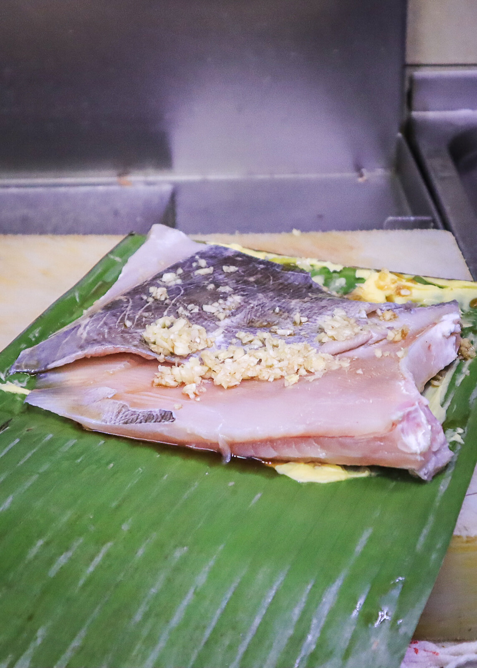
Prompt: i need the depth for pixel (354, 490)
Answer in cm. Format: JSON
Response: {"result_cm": 52.6}

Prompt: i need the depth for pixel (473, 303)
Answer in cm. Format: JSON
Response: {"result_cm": 65.0}

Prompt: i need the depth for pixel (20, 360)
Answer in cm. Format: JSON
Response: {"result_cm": 61.6}

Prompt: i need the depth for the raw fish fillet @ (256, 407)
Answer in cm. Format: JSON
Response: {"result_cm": 55.3}

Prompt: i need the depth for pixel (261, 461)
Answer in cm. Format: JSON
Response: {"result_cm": 55.1}

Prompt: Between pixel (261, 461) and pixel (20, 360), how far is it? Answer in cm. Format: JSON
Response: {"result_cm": 18.9}

